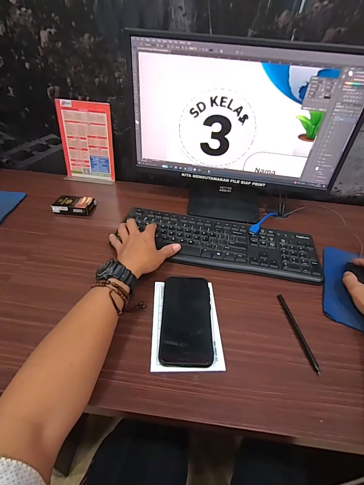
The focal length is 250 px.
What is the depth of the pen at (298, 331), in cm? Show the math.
Edges: (278, 294), (319, 374)
True size across the line of sight ≈ 14.7 cm
Size in pixels = sqrt((319 - 278)^2 + (374 - 294)^2) = 90 px
Depth = focal length * true size / size in pixels = 250 * 14.7 / 90 = 40.8 cm
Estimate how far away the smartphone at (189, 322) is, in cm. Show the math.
Edges: (189, 277), (185, 367)
True size across the line of sight ≈ 14.6 cm
Size in pixels = sqrt((189 - 185)^2 + (367 - 277)^2) = 90 px
Depth = focal length * true size / size in pixels = 250 * 14.6 / 90 = 40.6 cm
